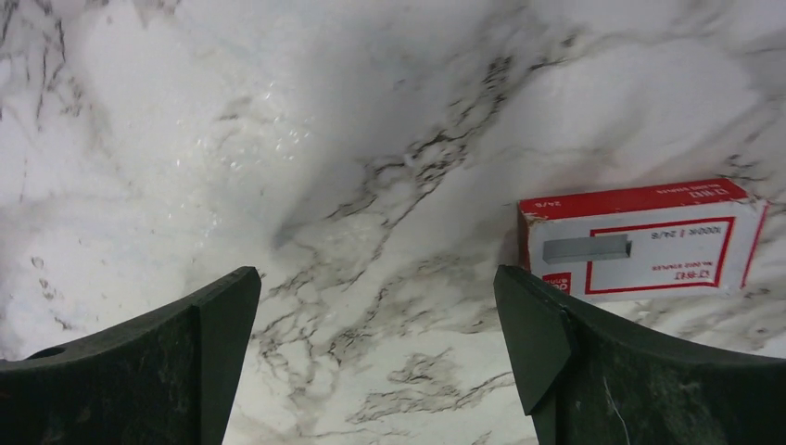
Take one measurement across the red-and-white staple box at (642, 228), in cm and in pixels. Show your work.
Real size ~ 3.9 cm
Edge pixels: (639, 187), (648, 297)
Size in the image = sqrt((648 - 639)**2 + (297 - 187)**2) = 110 px
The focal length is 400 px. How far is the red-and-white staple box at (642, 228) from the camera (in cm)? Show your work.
Distance from the camera = focal length * real size / size in the image = 400 * 3.9 / 110 = 14.2 cm
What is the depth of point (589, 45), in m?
0.116
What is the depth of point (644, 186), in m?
0.135
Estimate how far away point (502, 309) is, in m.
0.143
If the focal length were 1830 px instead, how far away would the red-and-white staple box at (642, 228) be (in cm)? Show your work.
Distance from the camera = focal length * real size / size in the image = 1830 * 3.9 / 110 = 64.9 cm
